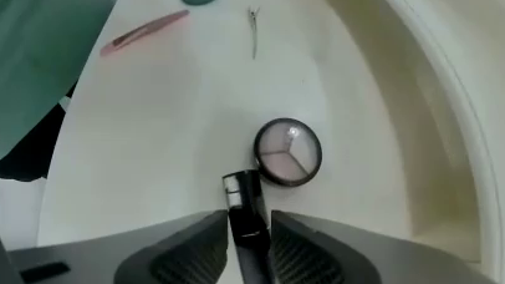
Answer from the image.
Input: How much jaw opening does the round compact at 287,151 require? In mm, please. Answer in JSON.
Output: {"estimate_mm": 49}
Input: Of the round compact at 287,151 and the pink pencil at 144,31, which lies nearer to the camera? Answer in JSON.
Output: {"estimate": "round compact"}
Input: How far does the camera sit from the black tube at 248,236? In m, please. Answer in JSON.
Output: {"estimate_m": 0.103}
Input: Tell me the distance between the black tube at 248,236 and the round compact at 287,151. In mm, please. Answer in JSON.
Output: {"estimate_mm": 62}
